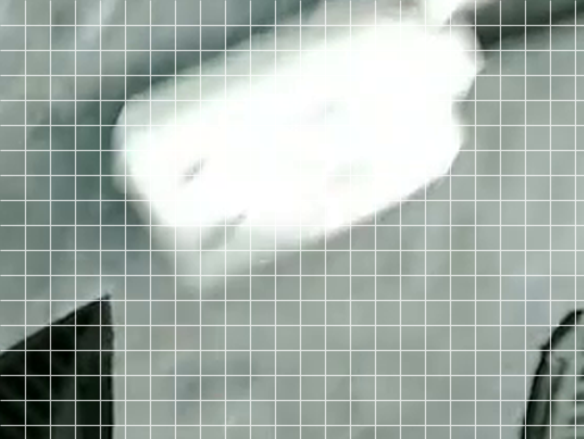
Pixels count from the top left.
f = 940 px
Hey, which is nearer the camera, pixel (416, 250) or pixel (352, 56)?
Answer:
Pixel (352, 56).
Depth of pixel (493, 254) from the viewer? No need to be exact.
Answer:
~0.18 meters.
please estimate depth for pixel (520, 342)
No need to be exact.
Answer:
~0.19 meters.
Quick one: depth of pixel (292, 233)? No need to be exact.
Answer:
~0.16 meters.
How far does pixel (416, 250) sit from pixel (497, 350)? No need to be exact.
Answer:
~0.03 meters.
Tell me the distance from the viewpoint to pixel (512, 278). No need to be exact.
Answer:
~0.18 meters.
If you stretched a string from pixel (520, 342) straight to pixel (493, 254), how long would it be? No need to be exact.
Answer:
~0.02 meters.
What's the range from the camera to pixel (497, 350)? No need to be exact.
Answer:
~0.19 meters.
